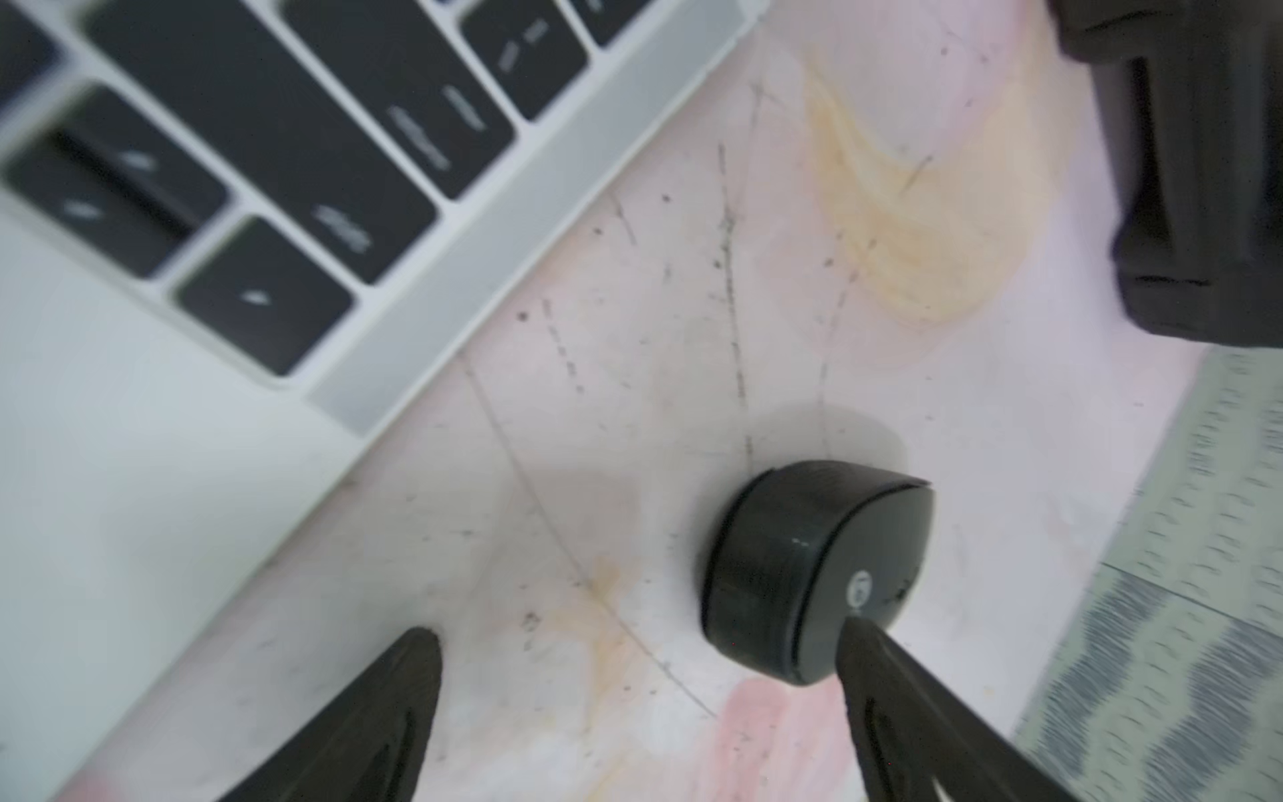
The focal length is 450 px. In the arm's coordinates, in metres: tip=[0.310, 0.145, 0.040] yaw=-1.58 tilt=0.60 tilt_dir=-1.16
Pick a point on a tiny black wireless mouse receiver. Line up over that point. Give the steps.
Tiny black wireless mouse receiver: at (784, 568)
Spot straight below the gripper: (587, 582)
Error right in the image: about 0.042 m
Error up in the image: about 0.004 m
Image right, in the arm's axes = (cos(yaw), sin(yaw)) = (cos(-1.58), sin(-1.58)) = (-0.009, -1.000)
Image up, in the arm's axes = (-sin(yaw), cos(yaw)) = (1.000, -0.009)
Move = error right * image right + error up * image up = 0.042 * (-0.009, -1.000) + 0.004 * (1.000, -0.009) = (0.004, -0.042) m
Target = tip + move = (0.310, 0.145) + (0.004, -0.042) = (0.314, 0.103) m
Distance to move = sqrt(0.004^2 + (-0.042)^2) = 0.042 m
Lined up to begin with (within 0.02 m)? 0.042 >= 0.02, so no
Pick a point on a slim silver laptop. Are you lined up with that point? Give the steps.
Slim silver laptop: at (123, 430)
Spot straight below the gripper: (587, 582)
Error right in the image: about -0.072 m
Error up in the image: about 0.051 m
Image right, in the arm's axes = (cos(yaw), sin(yaw)) = (cos(-1.58), sin(-1.58)) = (-0.009, -1.000)
Image up, in the arm's axes = (-sin(yaw), cos(yaw)) = (1.000, -0.009)
Move = error right * image right + error up * image up = -0.072 * (-0.009, -1.000) + 0.051 * (1.000, -0.009) = (0.052, 0.072) m
Target = tip + move = (0.310, 0.145) + (0.052, 0.072) = (0.362, 0.217) m
Distance to move = sqrt(0.052^2 + 0.072^2) = 0.089 m
Lined up (within 0.02 m)? 0.089 >= 0.02, so no
